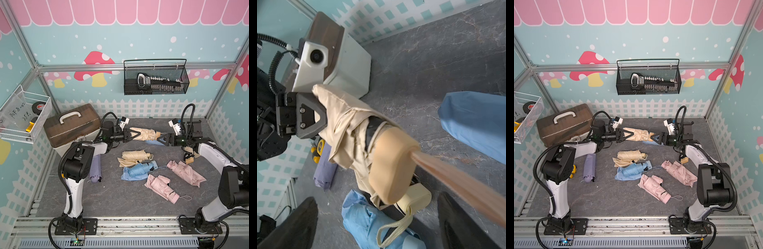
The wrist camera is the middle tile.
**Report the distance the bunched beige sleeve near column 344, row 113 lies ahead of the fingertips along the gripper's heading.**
About 6.7 cm.

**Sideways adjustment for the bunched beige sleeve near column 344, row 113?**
2.9 cm to the left, roughly.

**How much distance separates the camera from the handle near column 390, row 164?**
That's 10.4 cm.

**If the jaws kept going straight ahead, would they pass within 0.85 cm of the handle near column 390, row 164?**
no

